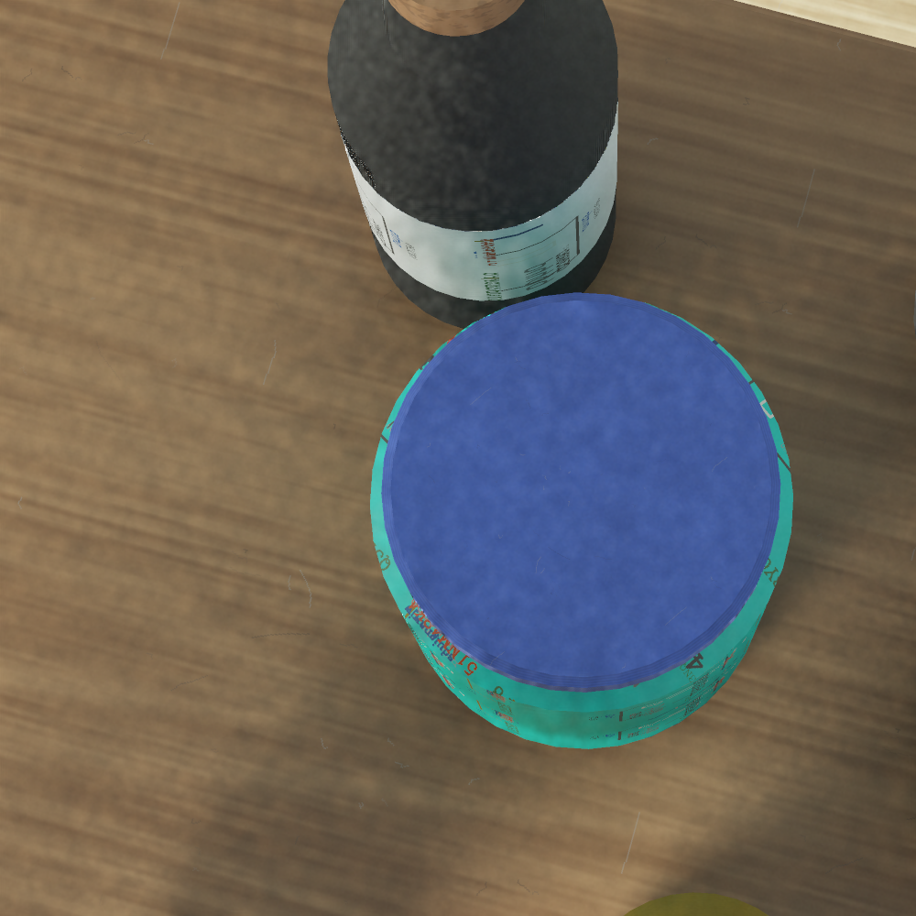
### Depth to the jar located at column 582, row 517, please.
About 69.4 cm

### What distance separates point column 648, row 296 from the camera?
About 84.3 cm

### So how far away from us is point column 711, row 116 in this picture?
About 84.9 cm

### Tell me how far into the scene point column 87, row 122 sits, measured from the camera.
About 85.5 cm

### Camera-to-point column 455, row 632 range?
About 69.1 cm

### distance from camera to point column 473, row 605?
About 69.2 cm

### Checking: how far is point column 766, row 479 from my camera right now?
About 69.3 cm

